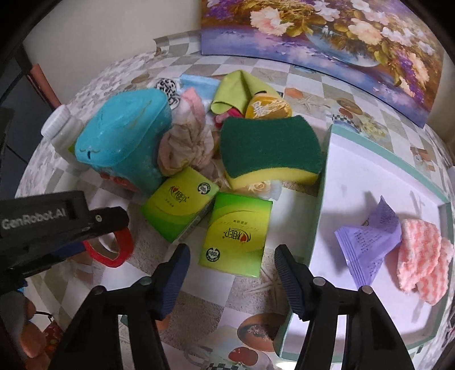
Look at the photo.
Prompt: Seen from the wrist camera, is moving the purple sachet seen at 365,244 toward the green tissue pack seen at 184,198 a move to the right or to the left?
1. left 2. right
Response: 1

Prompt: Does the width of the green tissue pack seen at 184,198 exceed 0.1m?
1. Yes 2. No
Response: 2

